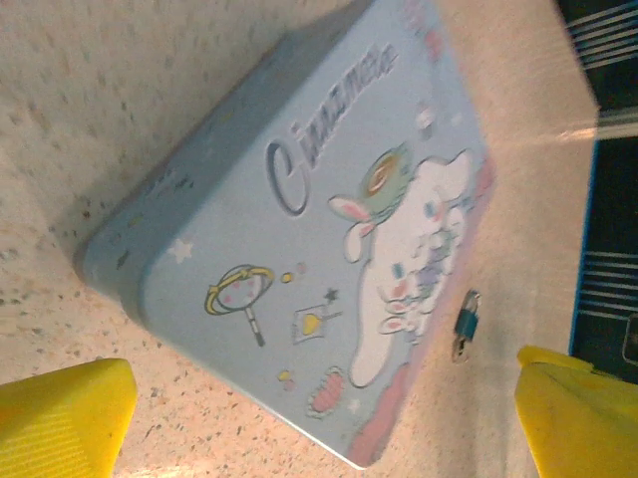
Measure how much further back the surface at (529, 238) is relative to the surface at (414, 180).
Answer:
About 12.8 in.
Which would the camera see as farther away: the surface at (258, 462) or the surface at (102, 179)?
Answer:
The surface at (258, 462) is further.
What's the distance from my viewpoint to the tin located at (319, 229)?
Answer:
Maybe 5.1 in.
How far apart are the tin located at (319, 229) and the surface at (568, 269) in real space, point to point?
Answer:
About 25.4 in apart.
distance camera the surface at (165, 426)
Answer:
It's roughly 6.8 in from the lens.
